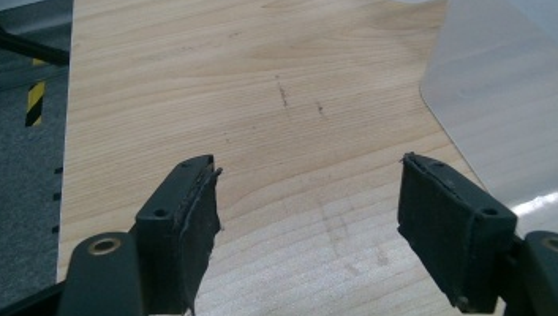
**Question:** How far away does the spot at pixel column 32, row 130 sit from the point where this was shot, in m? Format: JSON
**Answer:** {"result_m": 0.996}

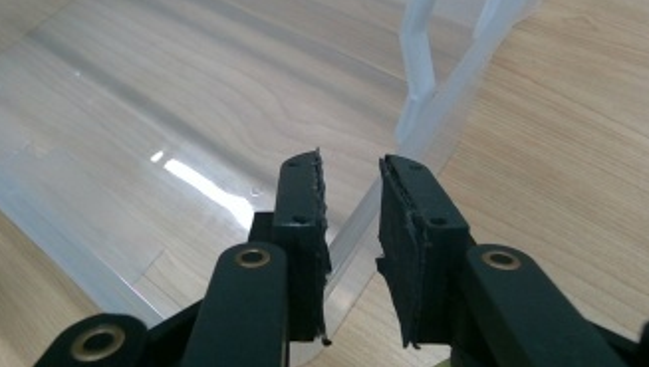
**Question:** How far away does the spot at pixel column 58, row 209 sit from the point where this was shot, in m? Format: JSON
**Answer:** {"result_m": 0.234}

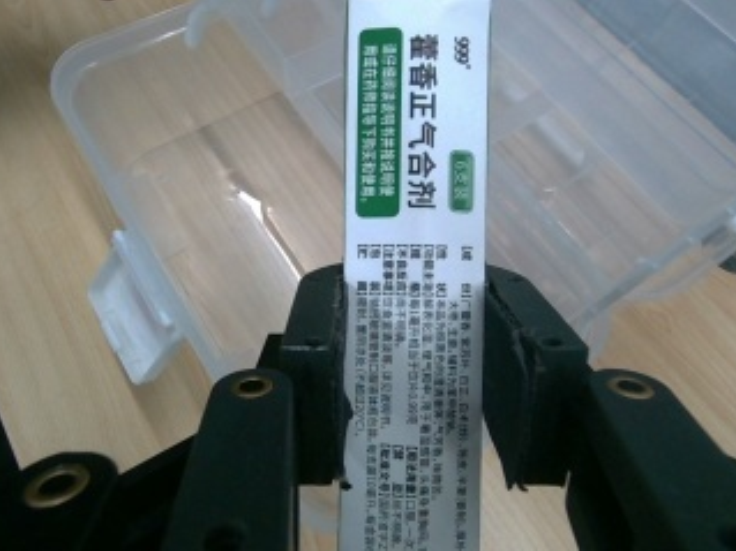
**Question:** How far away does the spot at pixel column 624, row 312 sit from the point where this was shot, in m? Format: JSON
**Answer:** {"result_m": 0.372}

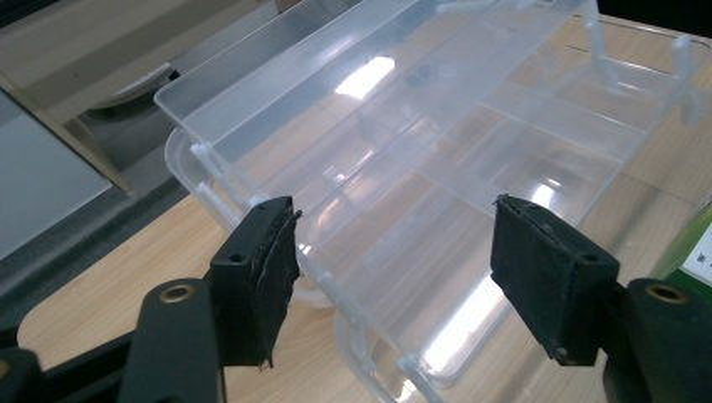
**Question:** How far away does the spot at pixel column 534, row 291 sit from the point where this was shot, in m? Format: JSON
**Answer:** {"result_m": 0.082}

